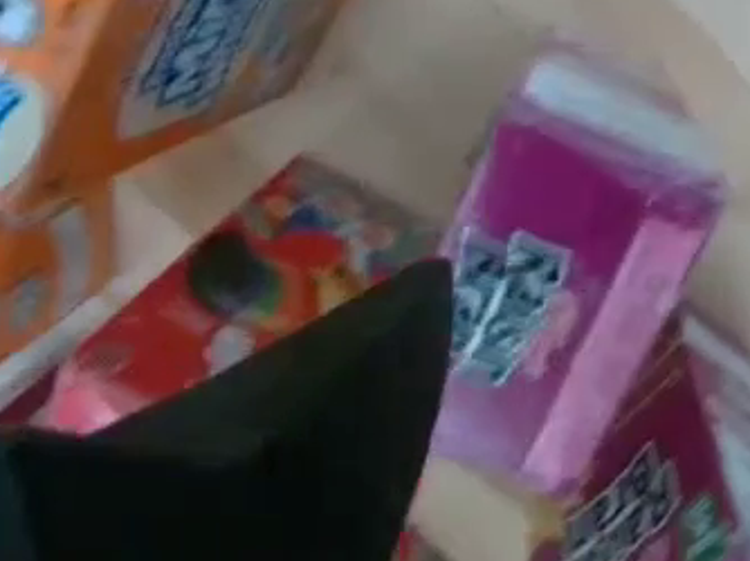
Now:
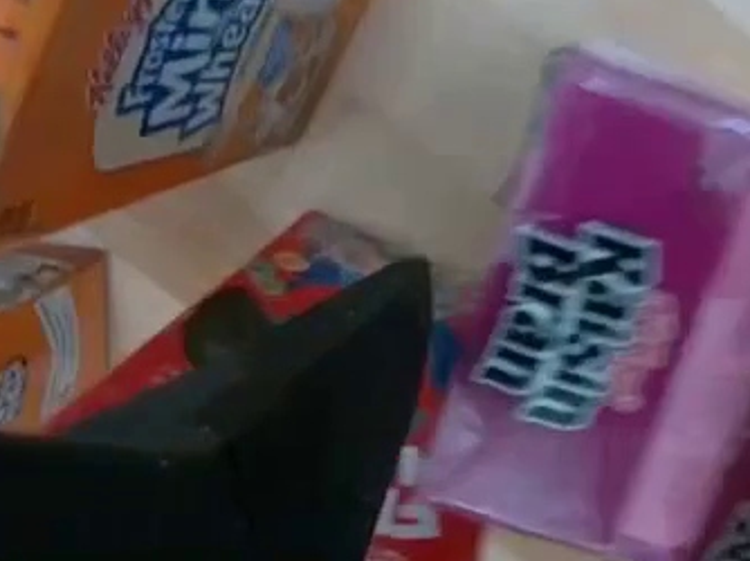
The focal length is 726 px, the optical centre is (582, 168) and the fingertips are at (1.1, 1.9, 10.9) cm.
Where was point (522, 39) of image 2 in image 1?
[498, 15]
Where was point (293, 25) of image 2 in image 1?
[290, 4]
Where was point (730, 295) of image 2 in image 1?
[622, 297]
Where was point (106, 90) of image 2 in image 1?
[132, 79]
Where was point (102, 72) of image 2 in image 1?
[129, 67]
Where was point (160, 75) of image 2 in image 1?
[175, 60]
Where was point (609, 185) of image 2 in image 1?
[537, 204]
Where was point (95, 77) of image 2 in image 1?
[124, 71]
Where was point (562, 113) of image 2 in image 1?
[504, 144]
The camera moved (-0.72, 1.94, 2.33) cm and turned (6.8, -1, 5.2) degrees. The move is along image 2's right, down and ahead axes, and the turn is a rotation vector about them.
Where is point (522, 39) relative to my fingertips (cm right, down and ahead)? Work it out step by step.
In image 1: (498, 15)
Lens distortion: small
With the camera's turn undone = (498, 15) rotated by (-6.8, 1, -5.2) degrees = (503, 111)
Disparity in y = 111 - 39 = 72 px
Pixels from centre = 111 - 168 = -57 px
Depth = (focal length * move down - pixels from centre * move ahead) / disparity = (726 * 1.94 - (-57) * 2.33) / 72 = (1408.44 - (-132.81)) / 72 = 1541.25 / 72 = 21.4 cm
Right of the camera = (x - centre x) * depth / focal length = (522 - 582) * 21.4 / 726 = -1.8 cm
Down from the camera = (y - centre y) * depth / focal length = (39 - 168) * 21.4 / 726 = -3.8 cm
Offset = (right, down, depth) - fingertips = (-1.8, -3.8, 21.4) - (1.1, 1.9, 10.9) = (-2.9, -5.7, 10.5) cm
Between the fingers? no
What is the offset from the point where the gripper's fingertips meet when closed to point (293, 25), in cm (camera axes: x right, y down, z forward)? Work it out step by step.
In image 1: (290, 4)
Lens distortion: small
With the camera's turn undone = (290, 4) rotated by (-6.8, 1, -5.2) degrees = (300, 119)
Disparity in y = 119 - 25 = 94 px
Pixels from centre = 119 - 168 = -49 px
Depth = (focal length * move down - pixels from centre * move ahead) / disparity = (726 * 1.94 - (-49) * 2.33) / 94 = (1408.44 - (-114.17)) / 94 = 1522.61 / 94 = 16.2 cm
Right of the camera = (x - centre x) * depth / focal length = (293 - 582) * 16.2 / 726 = -6.4 cm
Down from the camera = (y - centre y) * depth / focal length = (25 - 168) * 16.2 / 726 = -3.2 cm
Offset = (right, down, depth) - fingertips = (-6.4, -3.2, 16.2) - (1.1, 1.9, 10.9) = (-7.5, -5.1, 5.3) cm
Between the fingers? no
